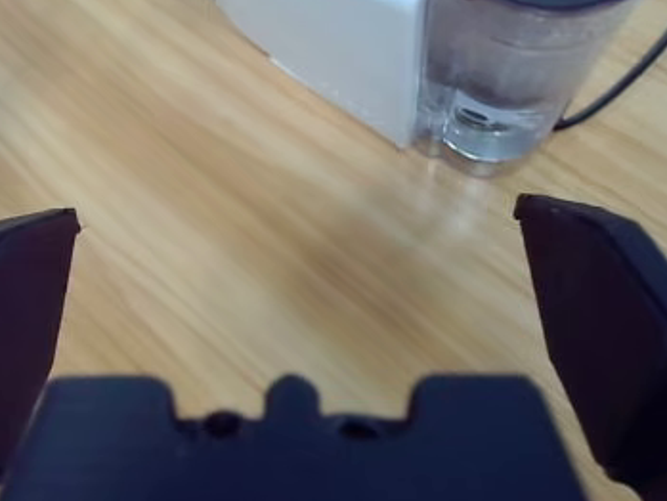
- Which of these is closer to the viewer: the point at 612,310 or the point at 234,280?
- the point at 612,310
- What distance separates the point at 612,310 from the point at 222,259? A rough figure will do. Don't use digits.
- thirty centimetres
- Which one is deeper in the image, the point at 125,44 or the point at 574,197?
- the point at 125,44
- how far away is the point at 153,203 from the camera in this shot
A rough figure will do. Don't use digits.
- thirty-nine centimetres
- Tell me the distance from the camera to the point at 222,259. A rough figure will do. Don't use digits.
- thirty-eight centimetres
- What distance separates the point at 92,123 from the camera? A rough figure will do. Don't use digits.
- forty-one centimetres
- What is the true 3D distance from the point at 234,280 to the point at 574,197? A rough figure will do. Don't use digits.
- twenty-two centimetres
- What's the distance between the point at 92,123 and the point at 125,44? A rough figure will do. Don't use digits.
- seven centimetres
